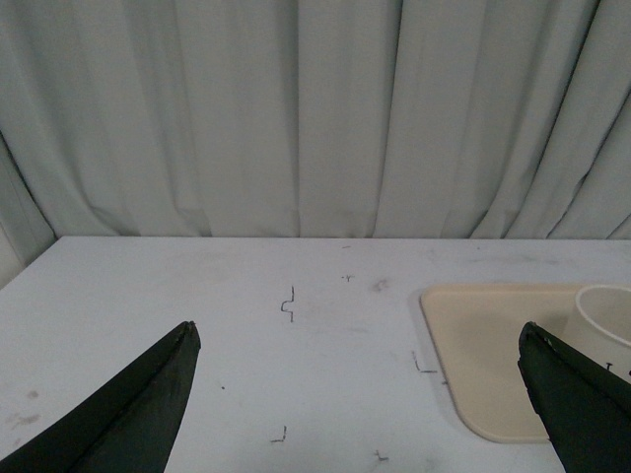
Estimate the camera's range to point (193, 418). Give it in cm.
about 35.6 centimetres
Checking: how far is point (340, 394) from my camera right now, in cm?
about 37.9 centimetres
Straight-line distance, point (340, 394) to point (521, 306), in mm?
about 266 millimetres
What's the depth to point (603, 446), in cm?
about 7.4 centimetres
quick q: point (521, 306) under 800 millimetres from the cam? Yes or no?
yes
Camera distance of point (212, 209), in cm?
about 58.6 centimetres
